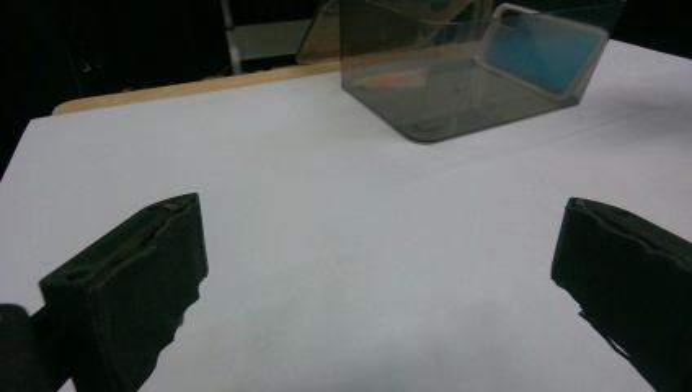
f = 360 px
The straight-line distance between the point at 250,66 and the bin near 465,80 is 63.6 inches.
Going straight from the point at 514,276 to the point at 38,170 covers 14.0 inches.
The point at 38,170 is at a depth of 11.0 inches.
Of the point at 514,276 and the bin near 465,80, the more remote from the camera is the bin near 465,80.
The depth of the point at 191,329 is 6.8 inches.
